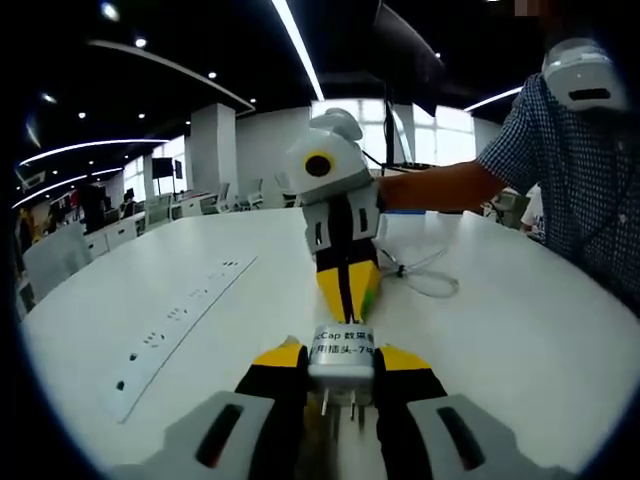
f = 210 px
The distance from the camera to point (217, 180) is 132 inches.
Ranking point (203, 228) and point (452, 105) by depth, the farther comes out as point (452, 105).
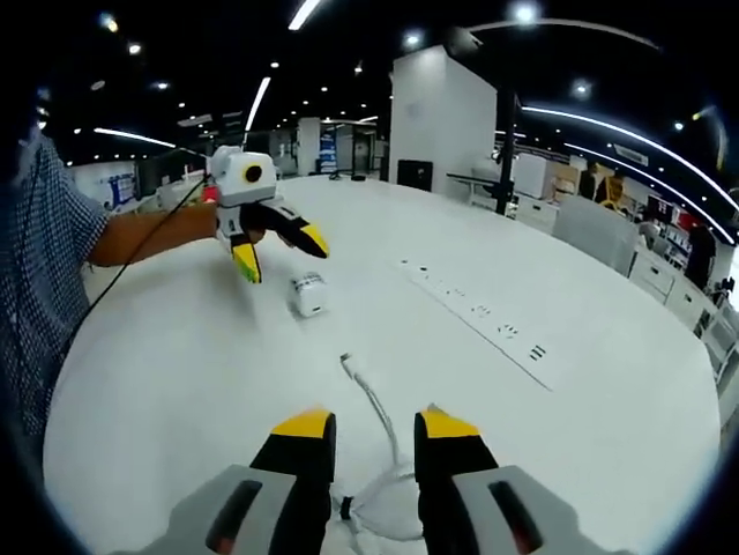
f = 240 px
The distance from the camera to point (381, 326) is 10 inches.
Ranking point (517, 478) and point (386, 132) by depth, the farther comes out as point (386, 132).
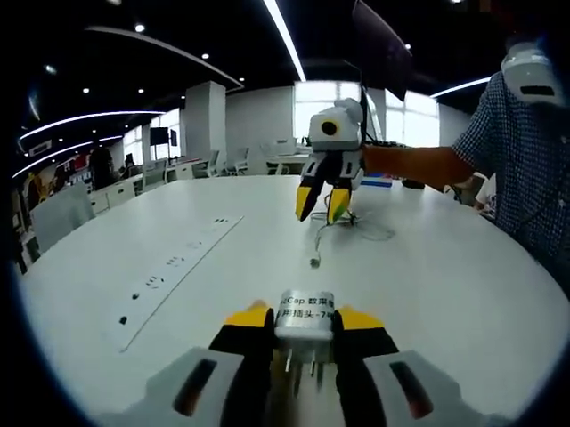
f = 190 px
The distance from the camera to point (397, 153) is 13 inches.
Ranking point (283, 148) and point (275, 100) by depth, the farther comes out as point (275, 100).
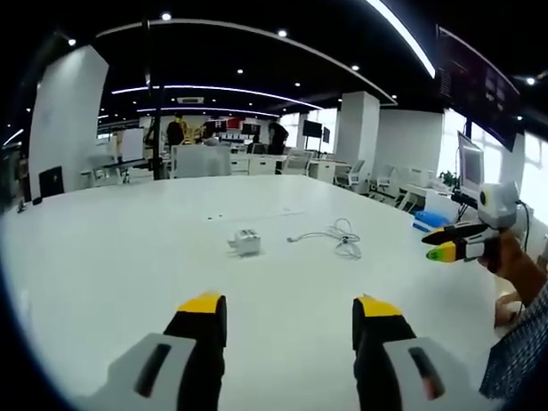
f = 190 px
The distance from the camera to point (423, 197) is 68 inches.
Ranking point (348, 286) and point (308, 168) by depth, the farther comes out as point (308, 168).
